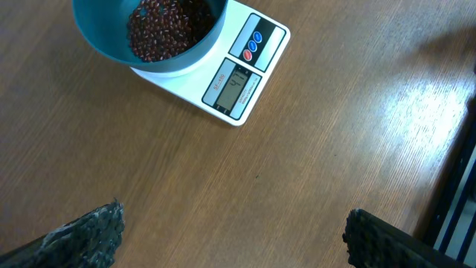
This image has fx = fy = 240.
With respect to the gripper tips, the lateral displacement of the white scale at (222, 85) is 2.1 cm left.
The distance separating the display from the fingertips is 24.5 cm.
Looking down the gripper's axis, the fingertips are behind the white scale by 24.0 cm.
